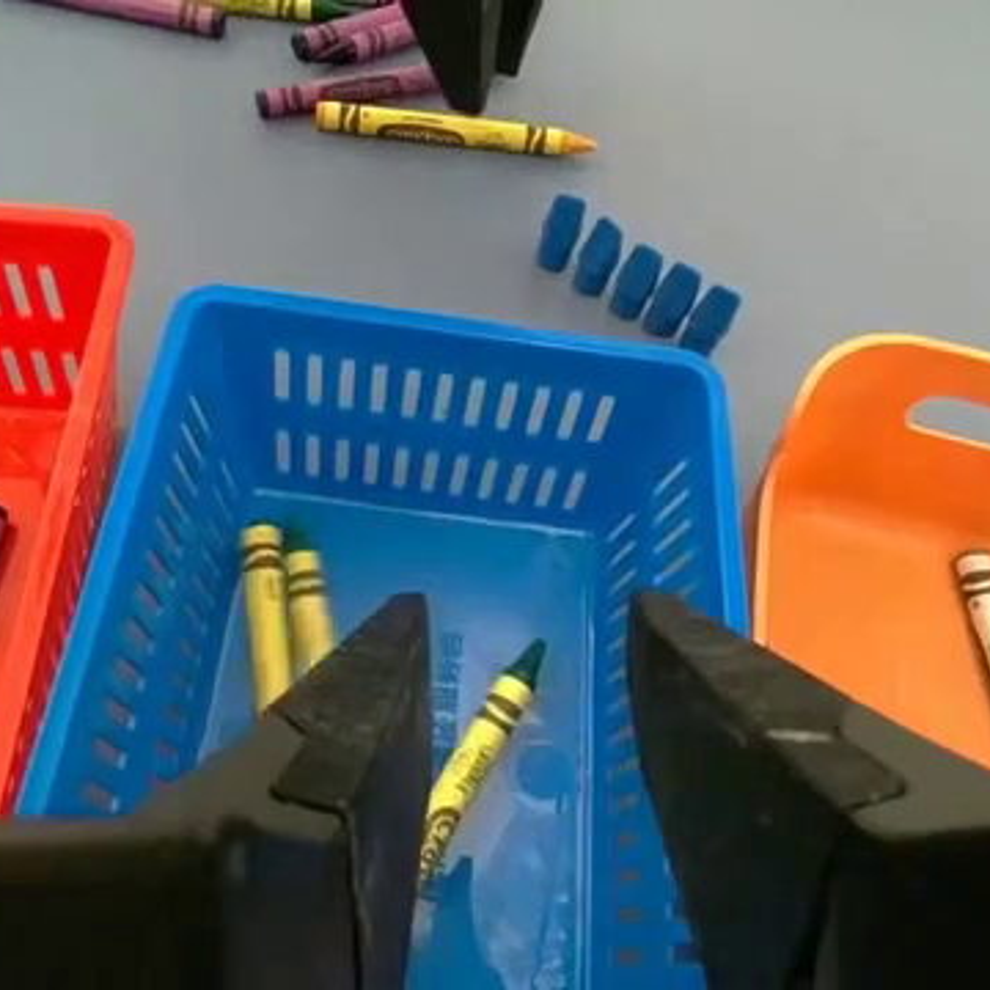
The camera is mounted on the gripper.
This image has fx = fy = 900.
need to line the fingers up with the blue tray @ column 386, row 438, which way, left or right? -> Left.
